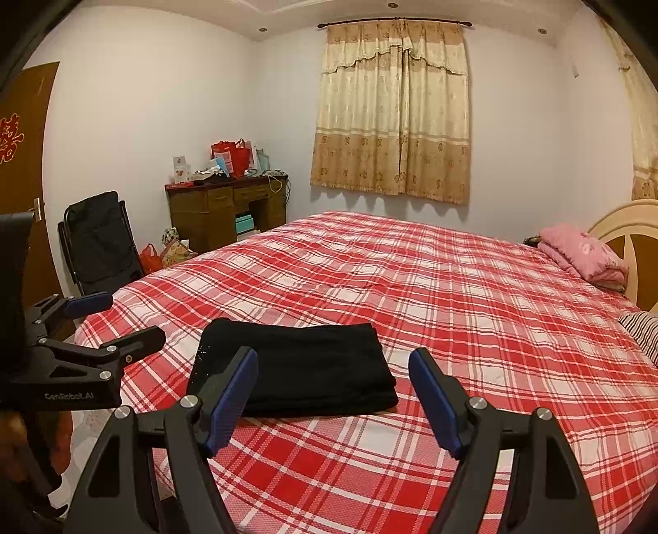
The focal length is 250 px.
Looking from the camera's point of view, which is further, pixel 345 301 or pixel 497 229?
pixel 497 229

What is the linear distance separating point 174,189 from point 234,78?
1.569 meters

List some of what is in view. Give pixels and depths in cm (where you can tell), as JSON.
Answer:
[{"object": "black folding chair", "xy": [101, 242]}, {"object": "cluttered wooden desk", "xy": [225, 209], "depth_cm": 187.9}]

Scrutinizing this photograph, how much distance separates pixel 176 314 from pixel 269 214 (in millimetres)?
2169

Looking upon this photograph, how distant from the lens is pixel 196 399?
78 mm

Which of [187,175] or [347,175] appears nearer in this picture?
[187,175]

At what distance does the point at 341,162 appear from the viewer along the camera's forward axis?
2.254 m

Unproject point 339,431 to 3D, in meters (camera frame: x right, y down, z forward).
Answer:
(0.011, 0.184, 0.274)

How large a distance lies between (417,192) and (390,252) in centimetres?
149.3

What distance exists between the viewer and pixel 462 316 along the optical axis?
1.693 ft

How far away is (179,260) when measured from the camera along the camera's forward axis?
175.3 centimetres

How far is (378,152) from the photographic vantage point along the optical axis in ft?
6.818

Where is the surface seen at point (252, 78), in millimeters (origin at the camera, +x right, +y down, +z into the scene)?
(-960, -2500, 2229)

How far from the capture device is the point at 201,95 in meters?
1.762

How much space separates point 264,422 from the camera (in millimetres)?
276

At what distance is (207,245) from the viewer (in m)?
1.810

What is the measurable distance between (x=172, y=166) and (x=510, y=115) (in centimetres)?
309.4

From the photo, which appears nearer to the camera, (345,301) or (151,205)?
(345,301)
